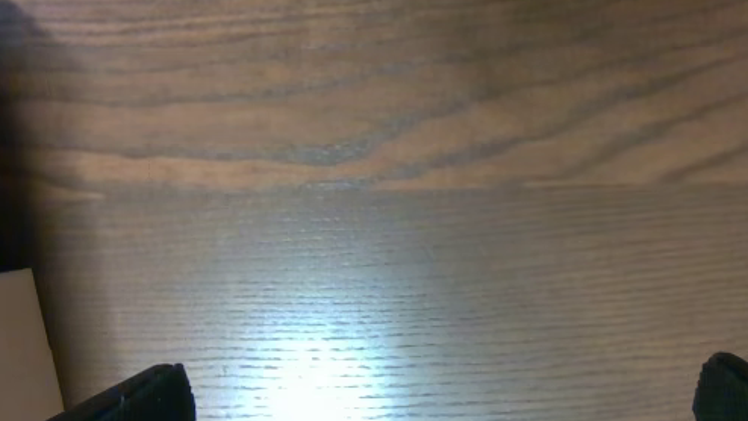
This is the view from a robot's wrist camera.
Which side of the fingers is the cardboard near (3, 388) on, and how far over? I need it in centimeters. left 20.2 centimeters
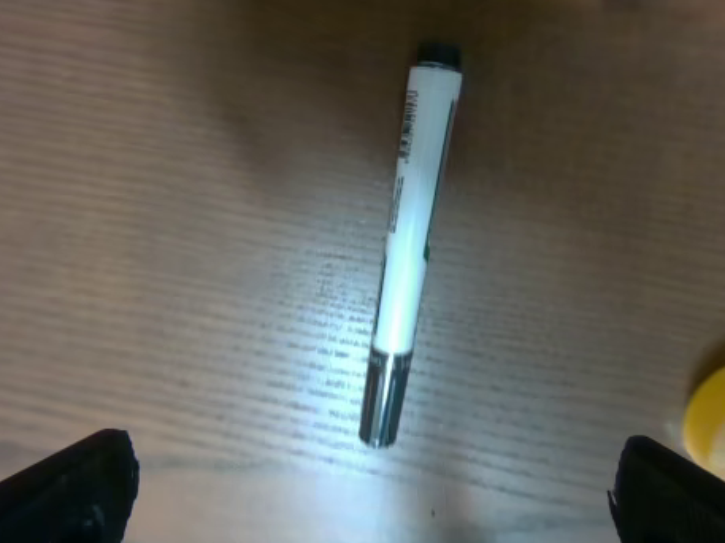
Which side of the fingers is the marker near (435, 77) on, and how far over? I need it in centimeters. right 2.0 centimeters
